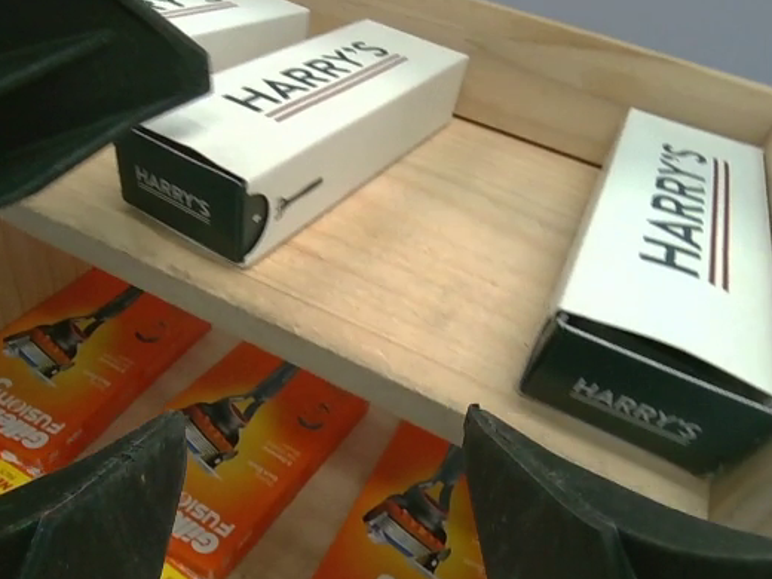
line length the orange pack located at <37, 391> to the box located at <242, 165> (inches):
11
far object the box located at <242, 165> vs the orange pack located at <37, 391>:
orange pack
